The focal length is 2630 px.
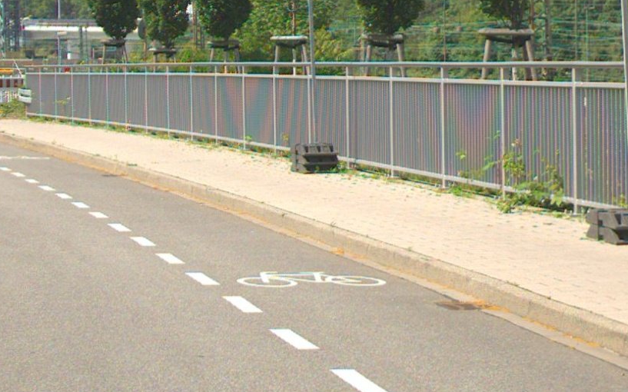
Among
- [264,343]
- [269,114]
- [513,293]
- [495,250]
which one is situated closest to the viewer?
[264,343]

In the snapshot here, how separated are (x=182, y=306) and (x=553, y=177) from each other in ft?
27.5

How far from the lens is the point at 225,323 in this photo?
49.4ft

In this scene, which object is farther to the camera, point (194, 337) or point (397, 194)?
point (397, 194)

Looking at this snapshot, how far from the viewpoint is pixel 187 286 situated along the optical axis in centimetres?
1761

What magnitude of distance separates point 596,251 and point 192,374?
6726mm

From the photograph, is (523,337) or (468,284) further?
(468,284)

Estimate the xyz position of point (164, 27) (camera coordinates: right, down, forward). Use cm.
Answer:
(-374, -419, 6591)

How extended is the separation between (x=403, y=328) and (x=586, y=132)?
27.2ft

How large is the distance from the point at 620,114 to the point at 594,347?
26.2 feet

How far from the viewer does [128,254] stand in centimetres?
2026

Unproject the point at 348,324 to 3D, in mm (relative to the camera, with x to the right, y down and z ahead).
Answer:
(198, 732, 15097)

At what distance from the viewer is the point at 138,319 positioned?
15341 mm

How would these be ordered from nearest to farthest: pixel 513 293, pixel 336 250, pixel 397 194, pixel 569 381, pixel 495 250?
pixel 569 381 → pixel 513 293 → pixel 495 250 → pixel 336 250 → pixel 397 194

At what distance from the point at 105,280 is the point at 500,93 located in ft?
28.3

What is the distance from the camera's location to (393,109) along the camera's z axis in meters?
31.0

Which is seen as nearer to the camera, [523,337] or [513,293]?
[523,337]

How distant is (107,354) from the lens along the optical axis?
532 inches

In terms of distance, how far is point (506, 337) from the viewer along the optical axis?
14549 millimetres

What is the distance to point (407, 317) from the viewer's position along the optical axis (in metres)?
15.5

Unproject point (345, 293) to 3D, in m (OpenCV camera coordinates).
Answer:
(0.20, 0.62, 16.98)

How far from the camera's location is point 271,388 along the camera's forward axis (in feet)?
39.9

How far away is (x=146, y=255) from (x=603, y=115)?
431 centimetres
